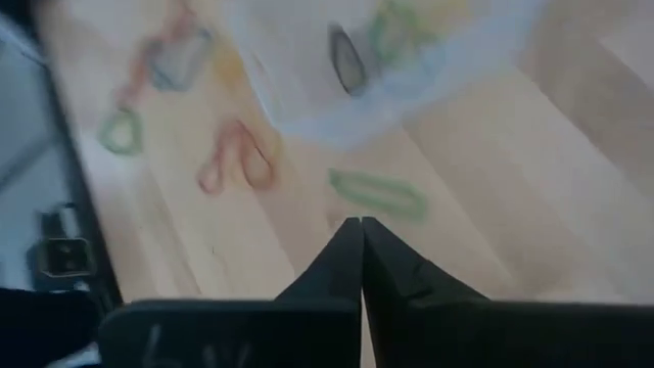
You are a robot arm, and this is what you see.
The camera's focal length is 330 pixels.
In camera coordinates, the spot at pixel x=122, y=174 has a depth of 371 millimeters.
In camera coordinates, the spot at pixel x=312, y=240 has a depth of 277 millimeters.
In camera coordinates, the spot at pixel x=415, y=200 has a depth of 254 millimeters.
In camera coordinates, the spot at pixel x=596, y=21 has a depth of 233 millimeters.
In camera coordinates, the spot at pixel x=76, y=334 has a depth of 336 millimeters.
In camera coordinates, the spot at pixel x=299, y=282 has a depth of 65 millimeters.
